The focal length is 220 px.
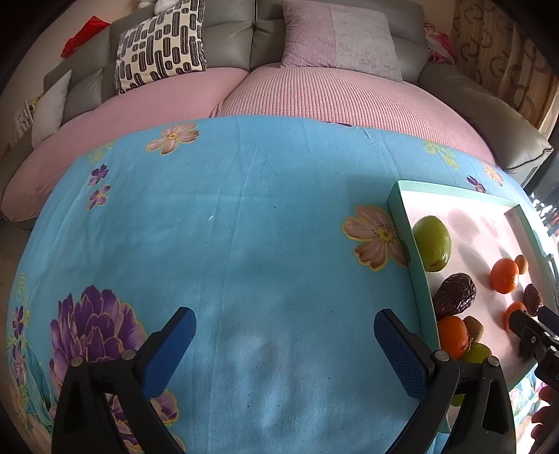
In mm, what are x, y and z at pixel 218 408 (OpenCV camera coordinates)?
(-44, 111, 111)

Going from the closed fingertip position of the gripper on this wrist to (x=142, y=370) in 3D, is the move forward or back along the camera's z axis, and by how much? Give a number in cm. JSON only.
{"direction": "back", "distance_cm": 7.6}

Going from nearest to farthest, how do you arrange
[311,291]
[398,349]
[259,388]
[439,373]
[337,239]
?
1. [439,373]
2. [398,349]
3. [259,388]
4. [311,291]
5. [337,239]

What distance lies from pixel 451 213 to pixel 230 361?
0.906 ft

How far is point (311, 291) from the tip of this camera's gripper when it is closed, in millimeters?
35

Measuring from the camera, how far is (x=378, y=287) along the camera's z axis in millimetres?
159

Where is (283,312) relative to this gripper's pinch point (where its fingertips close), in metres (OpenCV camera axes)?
(0.001, 0.013, 0.019)

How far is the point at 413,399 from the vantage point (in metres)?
0.109

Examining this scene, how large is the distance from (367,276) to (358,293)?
0.018 m

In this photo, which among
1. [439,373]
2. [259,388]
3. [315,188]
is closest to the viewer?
[439,373]

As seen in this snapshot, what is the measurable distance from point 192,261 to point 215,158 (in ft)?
0.448

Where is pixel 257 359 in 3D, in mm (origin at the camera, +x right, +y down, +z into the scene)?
(-18, 77, 131)

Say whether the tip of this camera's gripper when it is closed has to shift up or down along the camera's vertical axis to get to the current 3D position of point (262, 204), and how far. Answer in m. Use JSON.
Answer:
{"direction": "up", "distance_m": 0.074}

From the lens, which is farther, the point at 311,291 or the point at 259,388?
the point at 311,291

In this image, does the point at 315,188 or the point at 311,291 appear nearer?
the point at 311,291

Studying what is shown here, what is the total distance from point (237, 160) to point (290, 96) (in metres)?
0.239

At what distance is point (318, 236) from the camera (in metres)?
0.184

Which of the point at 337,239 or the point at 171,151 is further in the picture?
the point at 171,151

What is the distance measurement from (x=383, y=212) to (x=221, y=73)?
0.704 m

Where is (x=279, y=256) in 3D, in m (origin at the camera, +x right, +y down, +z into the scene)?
(-0.003, 0.009, 0.173)

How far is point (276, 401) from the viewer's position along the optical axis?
0.116 meters

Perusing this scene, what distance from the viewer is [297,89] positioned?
365mm

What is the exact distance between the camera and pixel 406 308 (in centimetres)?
14.9

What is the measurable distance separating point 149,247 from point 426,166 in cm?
35.9

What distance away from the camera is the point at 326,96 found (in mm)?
348

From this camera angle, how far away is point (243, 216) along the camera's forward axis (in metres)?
0.193

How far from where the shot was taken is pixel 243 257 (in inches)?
6.76
